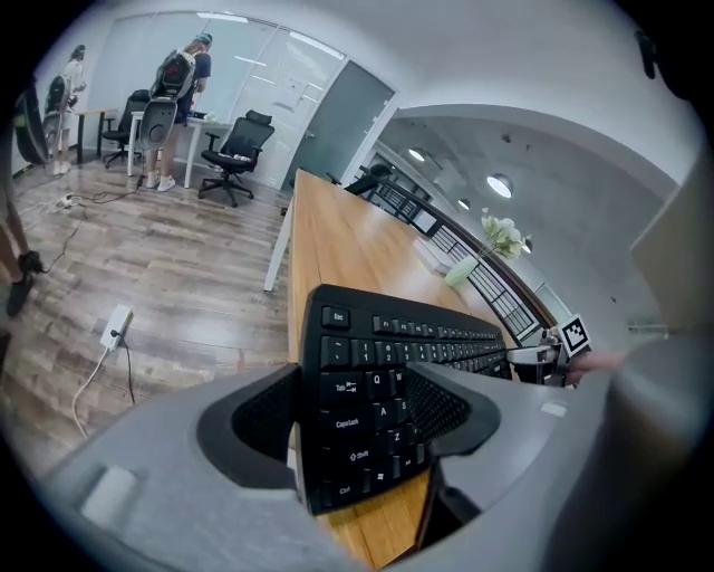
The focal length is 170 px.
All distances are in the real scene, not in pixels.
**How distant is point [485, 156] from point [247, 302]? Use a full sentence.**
Going straight from point [247, 302] to point [485, 156] covers 536.2 cm.

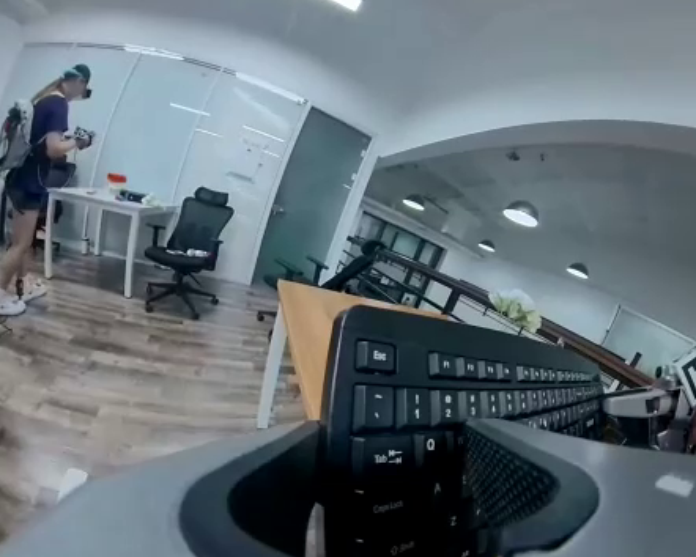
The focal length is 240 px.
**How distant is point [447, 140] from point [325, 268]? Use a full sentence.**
Going straight from point [325, 268] to point [447, 140] covers 170.5 cm.

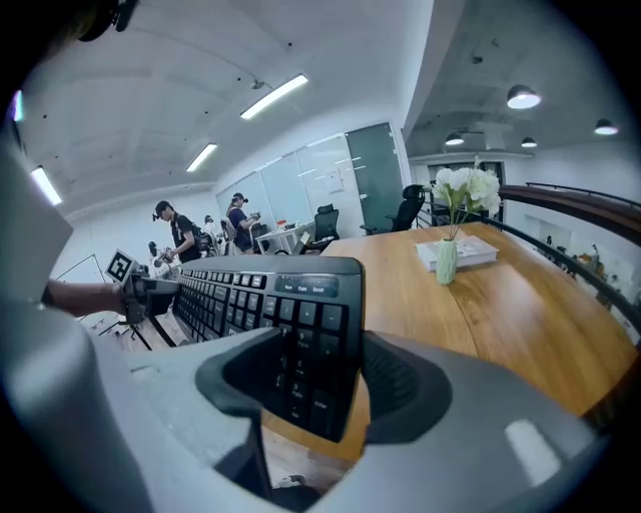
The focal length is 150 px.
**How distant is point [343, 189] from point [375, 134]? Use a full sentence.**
Going straight from point [375, 134] to point [343, 189] covers 130.3 cm.

